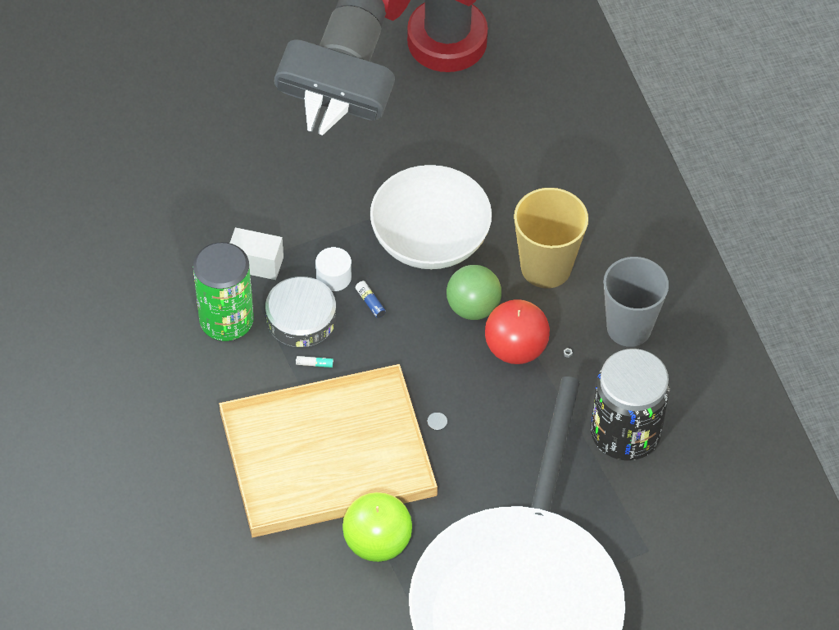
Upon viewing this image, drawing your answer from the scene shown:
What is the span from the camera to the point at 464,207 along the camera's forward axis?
9.747 feet

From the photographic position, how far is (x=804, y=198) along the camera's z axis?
159.36 inches

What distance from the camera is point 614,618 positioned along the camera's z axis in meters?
2.645

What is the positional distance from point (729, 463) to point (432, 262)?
43.2 cm

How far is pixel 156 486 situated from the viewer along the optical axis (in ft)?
9.076

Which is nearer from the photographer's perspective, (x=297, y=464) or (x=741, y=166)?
(x=297, y=464)

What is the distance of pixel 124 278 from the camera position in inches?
115.24

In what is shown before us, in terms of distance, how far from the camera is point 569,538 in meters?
2.702

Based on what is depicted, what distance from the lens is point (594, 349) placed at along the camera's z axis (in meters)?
2.878

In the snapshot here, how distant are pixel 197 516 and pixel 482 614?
13.81 inches

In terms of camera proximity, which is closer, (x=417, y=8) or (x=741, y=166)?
(x=417, y=8)

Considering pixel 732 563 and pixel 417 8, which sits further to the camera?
pixel 417 8

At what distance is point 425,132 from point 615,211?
269mm

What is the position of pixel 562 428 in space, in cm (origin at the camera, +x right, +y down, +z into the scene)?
(16.5, 13.1, 274.3)

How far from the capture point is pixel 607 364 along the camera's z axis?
2.718 meters

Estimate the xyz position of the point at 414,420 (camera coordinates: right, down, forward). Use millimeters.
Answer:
(-5, 124, 2796)

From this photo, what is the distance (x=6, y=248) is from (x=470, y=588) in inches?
29.04

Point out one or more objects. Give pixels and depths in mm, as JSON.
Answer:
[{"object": "tray", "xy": [325, 449], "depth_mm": 2793}, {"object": "cup", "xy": [549, 235], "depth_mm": 2939}]
